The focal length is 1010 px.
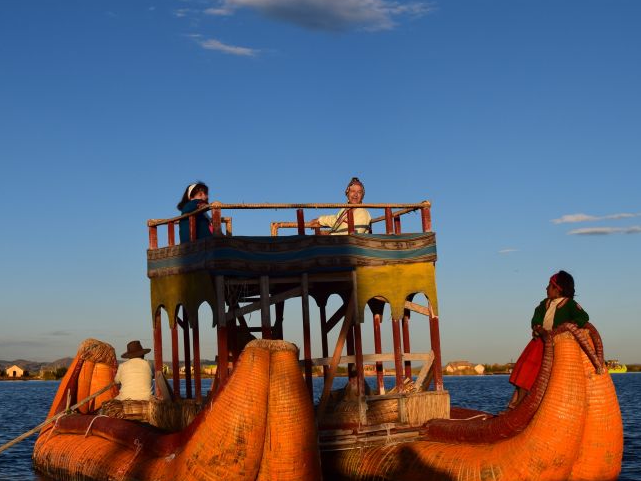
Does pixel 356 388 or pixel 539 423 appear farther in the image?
pixel 356 388

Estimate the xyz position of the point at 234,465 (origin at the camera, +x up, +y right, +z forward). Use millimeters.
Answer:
(-3514, -1343, 15668)

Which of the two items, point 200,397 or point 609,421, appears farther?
point 200,397

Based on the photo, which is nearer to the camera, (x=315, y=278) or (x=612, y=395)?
(x=612, y=395)

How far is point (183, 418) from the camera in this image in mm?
20019

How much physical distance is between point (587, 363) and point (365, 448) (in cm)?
483

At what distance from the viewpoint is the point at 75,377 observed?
25399mm

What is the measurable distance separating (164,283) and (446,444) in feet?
23.0

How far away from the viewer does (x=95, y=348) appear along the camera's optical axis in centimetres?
2544

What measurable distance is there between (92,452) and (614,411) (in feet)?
33.3

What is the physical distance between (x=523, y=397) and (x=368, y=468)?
3220mm

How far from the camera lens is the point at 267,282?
18.9 meters

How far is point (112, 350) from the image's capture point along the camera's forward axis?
2592cm

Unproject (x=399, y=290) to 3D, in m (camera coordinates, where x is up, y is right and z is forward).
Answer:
(-0.99, 1.56, 20.03)

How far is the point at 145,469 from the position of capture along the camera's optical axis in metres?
17.3

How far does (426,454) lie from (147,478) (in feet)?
16.0

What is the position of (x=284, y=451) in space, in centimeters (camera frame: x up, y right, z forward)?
(-332, -57, 1583)

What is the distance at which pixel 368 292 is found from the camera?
1982 centimetres

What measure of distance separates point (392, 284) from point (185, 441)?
570 centimetres

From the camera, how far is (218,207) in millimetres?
18795

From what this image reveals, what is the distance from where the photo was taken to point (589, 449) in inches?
643
